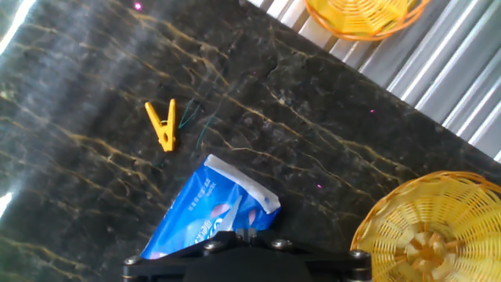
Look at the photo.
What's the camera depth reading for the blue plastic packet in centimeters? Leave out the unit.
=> 36.0
